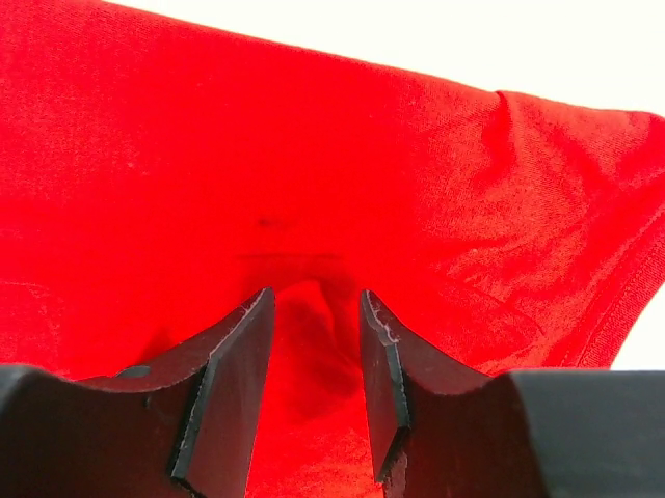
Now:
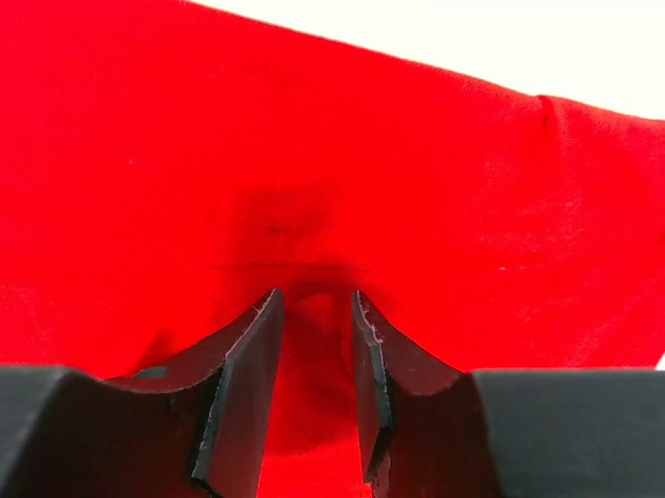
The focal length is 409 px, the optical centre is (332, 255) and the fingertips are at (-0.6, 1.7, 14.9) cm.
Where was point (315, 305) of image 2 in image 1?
[306, 290]
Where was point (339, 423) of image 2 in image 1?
[332, 399]
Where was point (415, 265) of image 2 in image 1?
[394, 252]
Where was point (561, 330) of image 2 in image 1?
[534, 309]
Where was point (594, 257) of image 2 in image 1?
[559, 238]
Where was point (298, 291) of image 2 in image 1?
[290, 279]
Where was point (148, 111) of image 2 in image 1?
[145, 120]
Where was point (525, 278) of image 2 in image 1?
[495, 260]
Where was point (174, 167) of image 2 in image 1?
[169, 170]
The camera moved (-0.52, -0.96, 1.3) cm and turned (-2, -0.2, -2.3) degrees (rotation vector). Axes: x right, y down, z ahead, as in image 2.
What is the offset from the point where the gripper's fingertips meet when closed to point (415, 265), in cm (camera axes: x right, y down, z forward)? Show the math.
In image 1: (394, 252)
Lens distortion: small
Corrected for the turn = (394, 252) rotated by (2, 0.2, 2.3) degrees = (396, 240)
Shift in y = 240 - 265 = -25 px
Pixels from centre = 240 - 255 = -15 px
Depth = (focal length · move down - pixels from centre · move ahead) / shift = (409 · (-0.96) - (-15) · 1.3) / (-25) = (-392.64 - (-19.5)) / (-25) = -373.14 / (-25) = 14.9 cm
Right of the camera = (x - centre x) · depth / focal length = (415 - 332) · 14.9 / 409 = 3.0 cm
Down from the camera = (y - centre y) · depth / focal length = (265 - 255) · 14.9 / 409 = 0.4 cm
From the fingertips = (right, down, depth) - fingertips = (3.0, 0.4, 14.9) - (-0.6, 1.7, 14.9) = (3.6, -1.3, 0.0) cm
Between the fingers? maybe
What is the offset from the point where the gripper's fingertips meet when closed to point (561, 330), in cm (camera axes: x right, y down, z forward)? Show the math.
In image 1: (534, 309)
Lens distortion: small
Corrected for the turn = (534, 309) rotated by (2, 0.2, 2.3) degrees = (533, 303)
Shift in x = 533 - 561 = -28 px
Pixels from centre = 533 - 332 = 201 px
Depth = (focal length · move right - pixels from centre · move ahead) / shift = (409 · (-0.52) - 201 · 1.3) / (-28) = (-212.68 - 261.3) / (-28) = -473.98 / (-28) = 16.9 cm
Right of the camera ≈ 9.6 cm
Down from the camera ≈ 3.2 cm
From the fingertips = (right, down, depth) - fingertips = (9.6, 3.2, 16.9) - (-0.6, 1.7, 14.9) = (10.2, 1.5, 2.0) cm
Between the fingers? no
